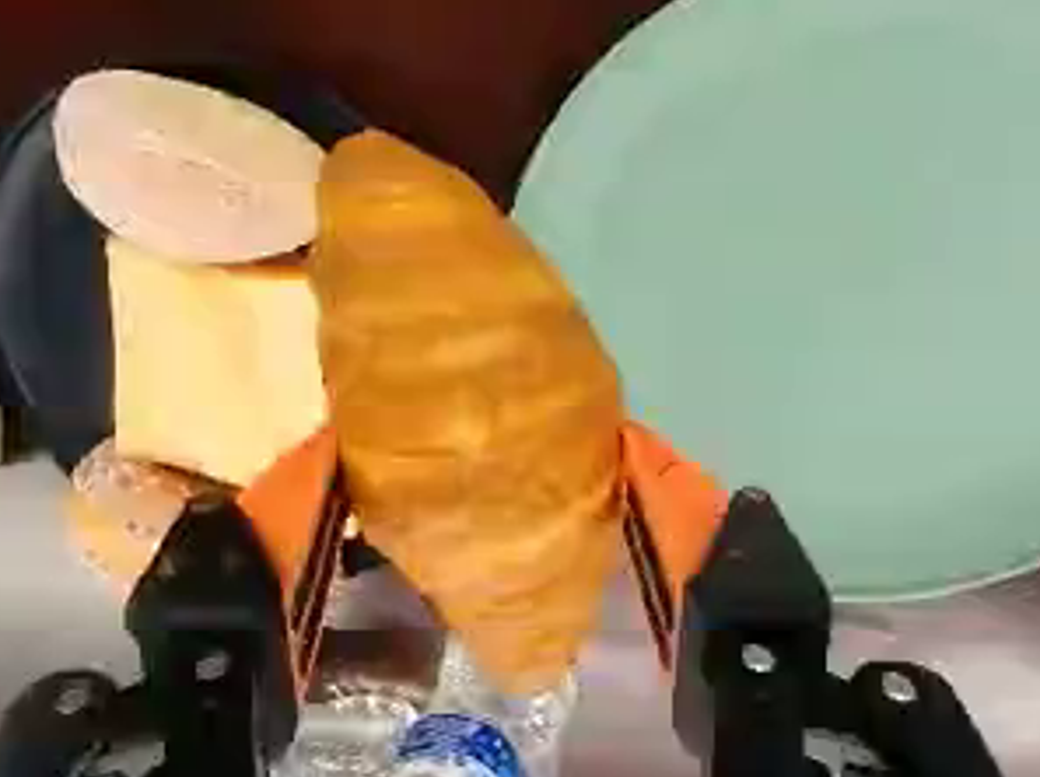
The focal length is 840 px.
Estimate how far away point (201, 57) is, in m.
0.336
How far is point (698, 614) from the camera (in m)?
0.133
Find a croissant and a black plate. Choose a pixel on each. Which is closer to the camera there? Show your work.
Croissant: pixel (467, 372), depth ≈ 16.5 cm
Black plate: pixel (40, 243), depth ≈ 38.5 cm
Depths: 16.5 < 38.5
Answer: croissant
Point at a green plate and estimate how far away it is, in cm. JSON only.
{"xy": [905, 215], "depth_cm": 29.6}
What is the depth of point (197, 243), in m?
0.310
